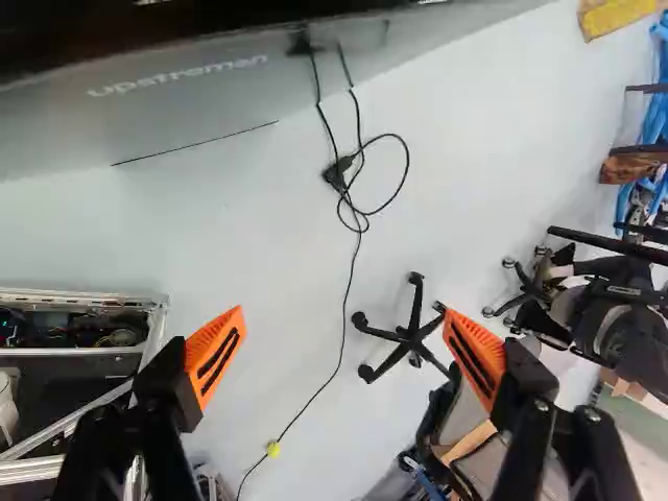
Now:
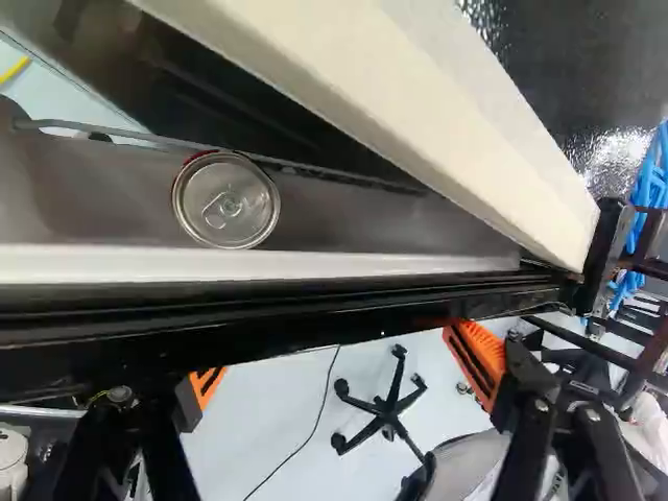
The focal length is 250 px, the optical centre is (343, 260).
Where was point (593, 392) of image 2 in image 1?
[634, 294]
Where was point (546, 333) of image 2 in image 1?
[578, 245]
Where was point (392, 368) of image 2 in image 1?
[411, 296]
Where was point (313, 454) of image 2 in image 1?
[342, 386]
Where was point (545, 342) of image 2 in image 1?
[577, 256]
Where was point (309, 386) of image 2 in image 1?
[326, 320]
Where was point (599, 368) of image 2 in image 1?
[640, 273]
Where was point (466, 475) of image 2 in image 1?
hidden
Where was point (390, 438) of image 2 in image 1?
[417, 365]
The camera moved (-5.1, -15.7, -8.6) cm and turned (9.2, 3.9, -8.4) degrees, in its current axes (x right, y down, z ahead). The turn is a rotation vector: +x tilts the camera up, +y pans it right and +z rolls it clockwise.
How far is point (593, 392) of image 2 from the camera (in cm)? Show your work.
In image 1: (634, 294)
Lens distortion: too large to triangulate
Depth by eye ≈ 138.5 cm
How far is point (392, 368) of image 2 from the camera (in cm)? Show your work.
In image 1: (411, 296)
Lens distortion: small
Corrected for the turn = (411, 296) rotated by (-9.2, -3.9, 8.4) degrees = (386, 346)
Shift in y = 346 − 368 = -22 px
Pixels from centre = 346 − 260 = 86 px
Depth = (focal length × move down − pixels from centre × move ahead) / shift = (250 × (-15.7) − 86 × (-8.6)) / (-22) = (-3925 − (-739.6)) / (-22) = -3185.4 / (-22) = 144.8 cm
